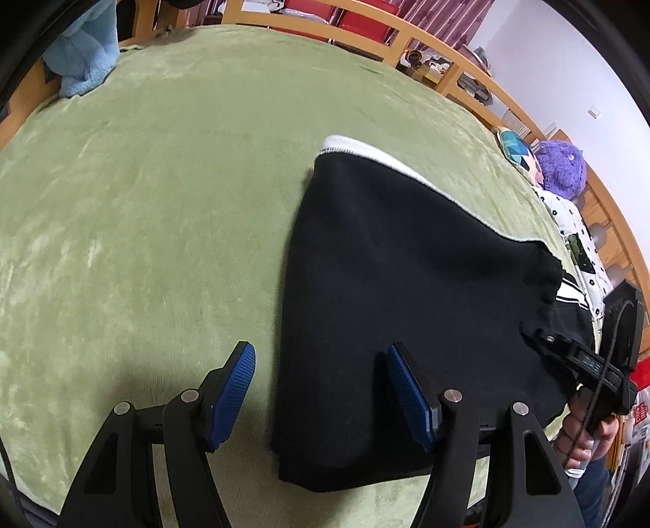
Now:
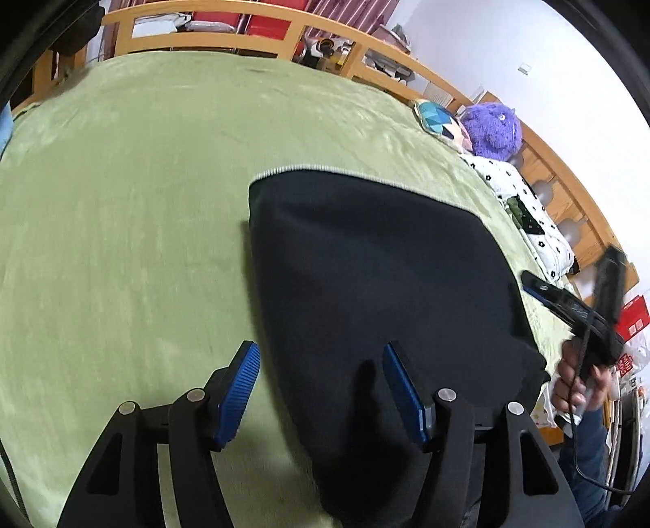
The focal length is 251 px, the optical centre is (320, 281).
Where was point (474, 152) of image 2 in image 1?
[544, 186]
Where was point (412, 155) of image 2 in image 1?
[503, 180]
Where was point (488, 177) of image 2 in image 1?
[554, 212]
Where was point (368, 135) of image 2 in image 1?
[471, 154]
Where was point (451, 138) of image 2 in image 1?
[527, 170]
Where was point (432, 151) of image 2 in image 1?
[514, 179]
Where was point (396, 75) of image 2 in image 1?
[476, 97]
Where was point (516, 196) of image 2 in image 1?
[576, 234]
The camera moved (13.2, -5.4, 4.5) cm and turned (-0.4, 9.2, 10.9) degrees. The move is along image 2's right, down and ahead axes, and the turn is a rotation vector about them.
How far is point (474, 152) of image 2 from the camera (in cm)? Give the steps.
Same point in image 1: (544, 186)
Lens distortion: too large to triangulate
Estimated depth ≈ 94.7 cm
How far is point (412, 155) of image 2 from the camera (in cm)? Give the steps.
Same point in image 1: (503, 180)
Lens distortion: too large to triangulate
Estimated depth ≈ 55.3 cm
